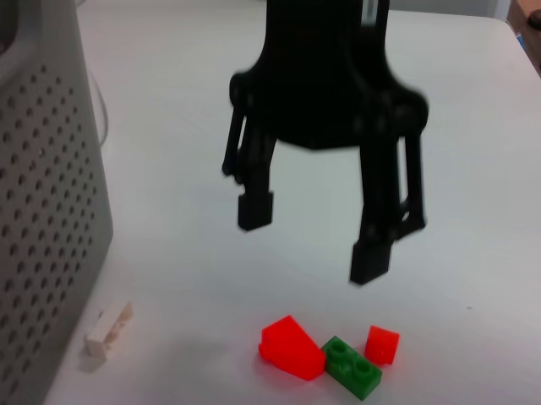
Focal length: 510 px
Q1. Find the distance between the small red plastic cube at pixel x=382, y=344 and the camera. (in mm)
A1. 273mm

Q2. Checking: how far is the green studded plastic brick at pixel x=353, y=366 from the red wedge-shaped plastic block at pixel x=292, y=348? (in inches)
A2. 1.3in

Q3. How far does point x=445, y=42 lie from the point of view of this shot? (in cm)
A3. 64.4cm

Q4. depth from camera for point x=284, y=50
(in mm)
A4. 184mm

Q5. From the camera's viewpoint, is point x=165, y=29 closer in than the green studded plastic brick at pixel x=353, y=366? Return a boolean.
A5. False

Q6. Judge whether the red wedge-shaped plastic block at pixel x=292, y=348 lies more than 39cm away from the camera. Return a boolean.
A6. False

